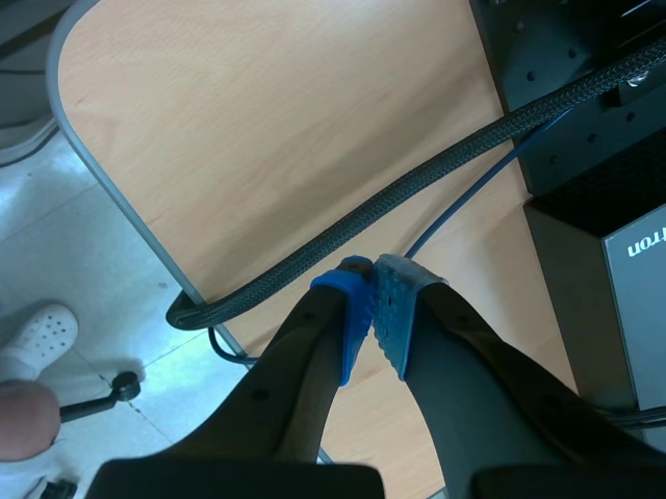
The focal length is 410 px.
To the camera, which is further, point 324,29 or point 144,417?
point 144,417

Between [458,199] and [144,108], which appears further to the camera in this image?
[458,199]

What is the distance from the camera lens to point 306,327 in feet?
0.29

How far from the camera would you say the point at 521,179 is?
0.29 metres

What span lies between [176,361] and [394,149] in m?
1.03

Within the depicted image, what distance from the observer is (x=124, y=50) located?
217mm

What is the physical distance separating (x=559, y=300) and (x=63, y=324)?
3.434ft

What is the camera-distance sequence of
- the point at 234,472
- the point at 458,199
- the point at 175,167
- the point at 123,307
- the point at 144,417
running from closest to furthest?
the point at 234,472
the point at 175,167
the point at 458,199
the point at 123,307
the point at 144,417

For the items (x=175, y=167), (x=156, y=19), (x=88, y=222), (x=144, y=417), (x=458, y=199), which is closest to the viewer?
(x=156, y=19)

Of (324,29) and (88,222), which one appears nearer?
(324,29)

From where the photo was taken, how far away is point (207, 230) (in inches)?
10.29

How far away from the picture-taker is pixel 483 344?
8.1 cm

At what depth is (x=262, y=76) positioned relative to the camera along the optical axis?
0.769 ft

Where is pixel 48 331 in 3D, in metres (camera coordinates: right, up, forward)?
(-0.668, -0.170, 0.939)

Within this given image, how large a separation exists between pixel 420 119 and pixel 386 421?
0.25 metres

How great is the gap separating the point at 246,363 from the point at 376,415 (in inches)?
4.93

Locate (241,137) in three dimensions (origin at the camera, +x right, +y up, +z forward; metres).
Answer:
(-0.057, 0.072, 0.245)

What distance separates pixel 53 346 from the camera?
953 millimetres

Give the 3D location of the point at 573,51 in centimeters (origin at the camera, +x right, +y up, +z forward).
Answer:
(15.0, 13.1, 25.5)

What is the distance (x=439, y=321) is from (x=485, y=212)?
225mm

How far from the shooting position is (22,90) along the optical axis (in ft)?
2.67

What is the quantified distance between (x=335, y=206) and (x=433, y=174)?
66 millimetres

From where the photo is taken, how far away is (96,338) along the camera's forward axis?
104.0 cm
